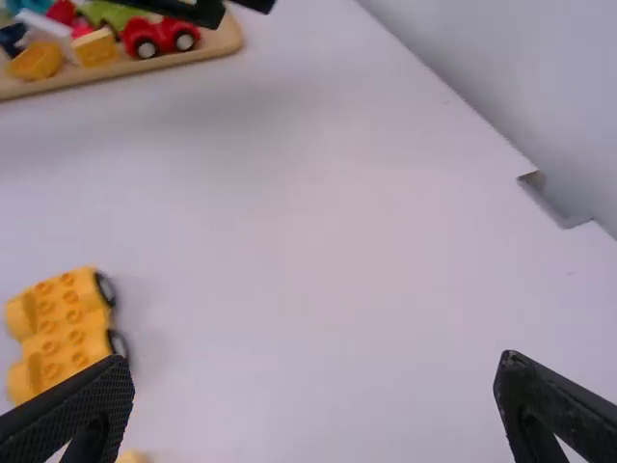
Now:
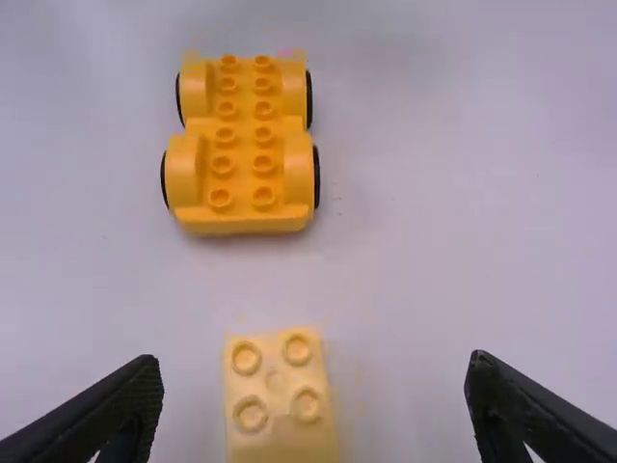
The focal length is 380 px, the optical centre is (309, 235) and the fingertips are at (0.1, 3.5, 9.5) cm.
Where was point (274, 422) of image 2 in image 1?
out of view
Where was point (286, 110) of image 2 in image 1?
[88, 309]
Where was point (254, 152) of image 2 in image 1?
[72, 351]
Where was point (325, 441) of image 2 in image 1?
out of view
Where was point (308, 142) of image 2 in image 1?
[103, 329]
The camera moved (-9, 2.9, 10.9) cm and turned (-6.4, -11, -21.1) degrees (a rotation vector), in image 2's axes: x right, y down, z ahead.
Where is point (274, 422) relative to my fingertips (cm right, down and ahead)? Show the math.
Same point in image 1: out of view, so can't triangulate
Depth ≈ 10.8 cm
Right of the camera = (x - centre x) · depth / focal length = (274 - 309) · 10.8 / 380 = -1.0 cm
Down from the camera = (y - centre y) · depth / focal length = (422 - 235) · 10.8 / 380 = 5.3 cm
Offset = (right, down, depth) - fingertips = (-1.0, 5.3, 10.8) - (0.1, 3.5, 9.5) = (-1.1, 1.8, 1.3) cm
Between the fingers? no
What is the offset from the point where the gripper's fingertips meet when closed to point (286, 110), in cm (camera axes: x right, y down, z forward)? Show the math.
Same point in image 1: (88, 309)
Lens distortion: small
Corrected for the turn = (88, 309) rotated by (6.4, 11, 21.1) degrees = (173, 198)
Parallax in x = 173 - 286 = -113 px
Pixels from centre = 173 - 309 = -136 px
Depth = (focal length · move right - pixels from centre · move ahead) / parallax = (380 · (-9) - (-136) · 10.9) / (-113) = (-3420 - (-1482.4)) / (-113) = -1937.6 / (-113) = 17.1 cm
Right of the camera = (x - centre x) · depth / focal length = (286 - 309) · 17.1 / 380 = -1.0 cm
Down from the camera = (y - centre y) · depth / focal length = (110 - 235) · 17.1 / 380 = -5.6 cm
Offset = (right, down, depth) - fingertips = (-1.0, -5.6, 17.1) - (0.1, 3.5, 9.5) = (-1.1, -9.1, 7.6) cm
Between the fingers? no
